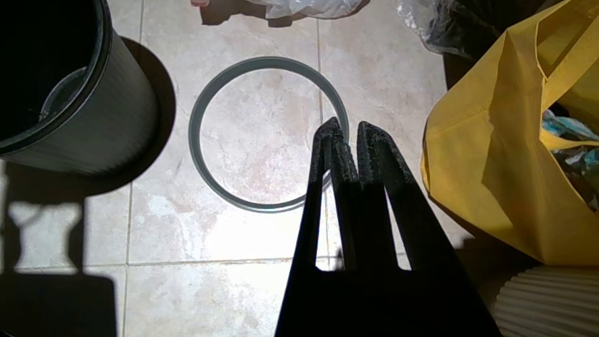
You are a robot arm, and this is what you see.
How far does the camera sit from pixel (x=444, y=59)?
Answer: Roughly 81.1 centimeters
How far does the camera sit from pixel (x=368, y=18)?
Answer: Roughly 82.3 centimeters
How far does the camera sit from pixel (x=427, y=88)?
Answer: Roughly 79.6 centimeters
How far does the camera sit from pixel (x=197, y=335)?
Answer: Roughly 67.6 centimeters
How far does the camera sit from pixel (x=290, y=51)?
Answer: Roughly 79.6 centimeters
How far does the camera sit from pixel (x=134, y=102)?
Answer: Roughly 60.8 centimeters
